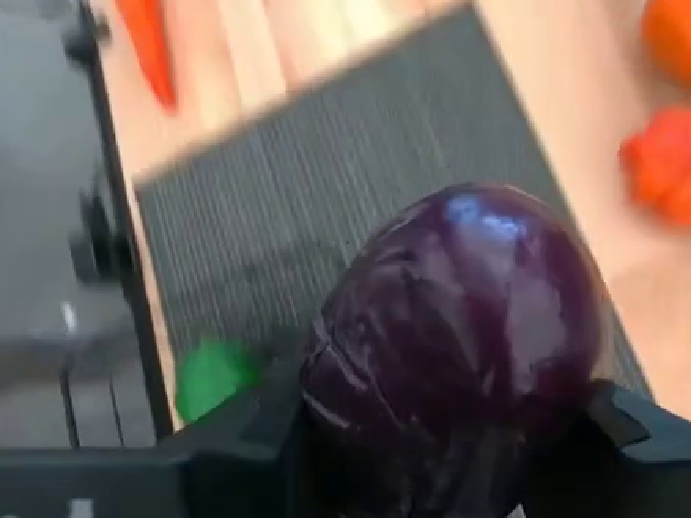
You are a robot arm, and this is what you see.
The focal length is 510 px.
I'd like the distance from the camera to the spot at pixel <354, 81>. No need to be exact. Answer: ~431 mm
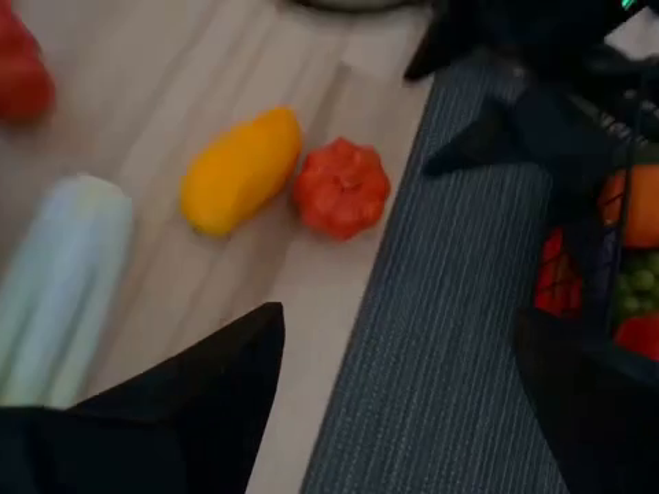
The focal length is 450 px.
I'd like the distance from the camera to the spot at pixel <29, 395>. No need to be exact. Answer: ~273 mm
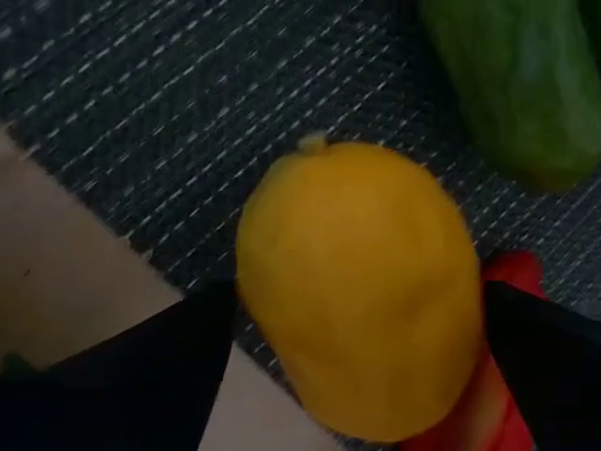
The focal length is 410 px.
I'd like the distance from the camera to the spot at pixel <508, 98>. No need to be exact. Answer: ~97 mm
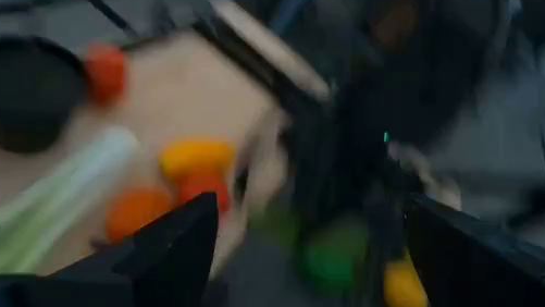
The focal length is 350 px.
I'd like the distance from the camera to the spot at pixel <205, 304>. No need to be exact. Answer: ~425 mm
